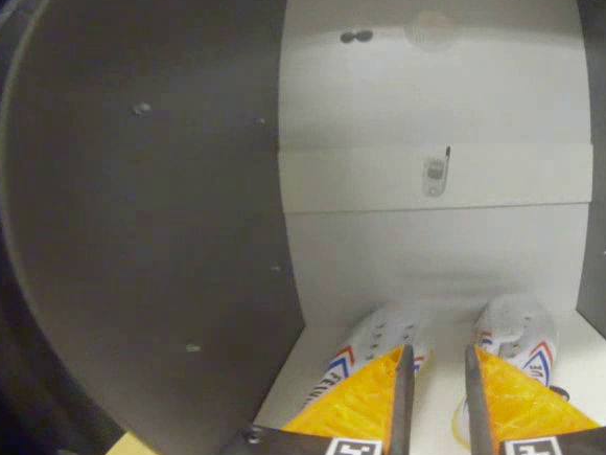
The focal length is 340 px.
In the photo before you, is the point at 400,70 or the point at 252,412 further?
the point at 400,70

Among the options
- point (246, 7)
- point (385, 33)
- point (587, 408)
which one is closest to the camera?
point (587, 408)

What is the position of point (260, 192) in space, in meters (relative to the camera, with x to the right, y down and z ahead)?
(-0.041, -0.036, 0.321)

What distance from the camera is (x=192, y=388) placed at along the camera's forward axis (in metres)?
0.195

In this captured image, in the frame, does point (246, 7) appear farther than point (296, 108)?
No

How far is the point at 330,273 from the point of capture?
14.96 inches

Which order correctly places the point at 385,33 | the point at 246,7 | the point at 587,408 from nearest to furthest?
the point at 587,408 → the point at 246,7 → the point at 385,33

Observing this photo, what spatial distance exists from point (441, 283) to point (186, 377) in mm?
280

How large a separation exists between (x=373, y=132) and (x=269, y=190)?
0.122 meters

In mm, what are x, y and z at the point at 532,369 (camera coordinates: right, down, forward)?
(169, 138, 207)

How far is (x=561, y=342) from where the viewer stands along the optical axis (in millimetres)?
250

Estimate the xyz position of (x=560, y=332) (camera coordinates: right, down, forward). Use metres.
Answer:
(0.256, 0.135, 0.268)

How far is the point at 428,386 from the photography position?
25.4 cm

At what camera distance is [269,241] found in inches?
13.31

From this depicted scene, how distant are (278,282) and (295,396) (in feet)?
0.429

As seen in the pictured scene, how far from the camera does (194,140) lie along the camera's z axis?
0.220 m

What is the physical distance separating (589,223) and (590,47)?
0.750 ft

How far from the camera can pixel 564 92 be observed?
0.248 metres

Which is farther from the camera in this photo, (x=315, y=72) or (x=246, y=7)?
(x=315, y=72)

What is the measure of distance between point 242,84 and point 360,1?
0.564 feet

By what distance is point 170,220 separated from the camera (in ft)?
0.662

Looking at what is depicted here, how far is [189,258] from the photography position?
21.9 centimetres

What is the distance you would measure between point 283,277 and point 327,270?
0.051 m
